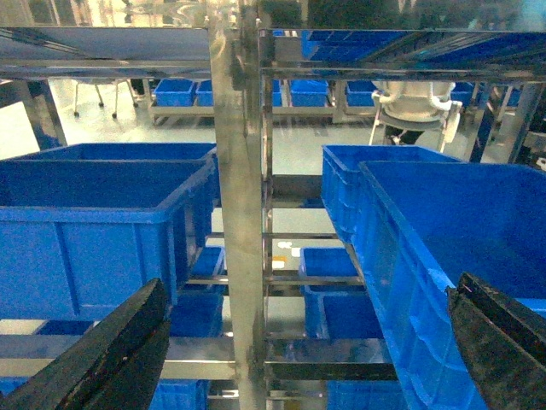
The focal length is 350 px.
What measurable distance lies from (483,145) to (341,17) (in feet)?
3.173

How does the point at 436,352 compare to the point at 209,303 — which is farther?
the point at 209,303

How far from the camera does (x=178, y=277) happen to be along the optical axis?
525 mm

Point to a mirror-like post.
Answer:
(238, 213)

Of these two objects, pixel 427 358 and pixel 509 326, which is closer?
pixel 509 326

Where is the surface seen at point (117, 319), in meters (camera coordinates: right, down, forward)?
(-0.038, 0.025, 0.081)

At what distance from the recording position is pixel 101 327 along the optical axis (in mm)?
78

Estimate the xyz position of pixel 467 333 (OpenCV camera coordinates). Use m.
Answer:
(0.051, 0.033, 0.094)

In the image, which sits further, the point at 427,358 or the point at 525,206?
the point at 525,206

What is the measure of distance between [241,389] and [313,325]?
535 millimetres

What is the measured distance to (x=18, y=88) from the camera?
961 mm

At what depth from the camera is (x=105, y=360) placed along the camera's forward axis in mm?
69

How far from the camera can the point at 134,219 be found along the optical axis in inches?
16.72

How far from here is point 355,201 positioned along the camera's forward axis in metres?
0.704

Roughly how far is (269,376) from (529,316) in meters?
0.430

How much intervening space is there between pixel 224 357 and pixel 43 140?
3.359 feet

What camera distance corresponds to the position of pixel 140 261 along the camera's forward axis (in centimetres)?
45.2

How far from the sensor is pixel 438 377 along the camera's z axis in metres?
0.325
